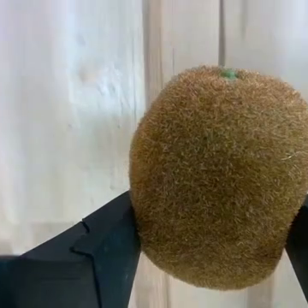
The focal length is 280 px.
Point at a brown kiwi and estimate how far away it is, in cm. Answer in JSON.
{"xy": [222, 172], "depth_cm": 7.7}
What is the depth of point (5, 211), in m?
0.17
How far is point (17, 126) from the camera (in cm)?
15.6
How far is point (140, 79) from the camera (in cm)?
15.9
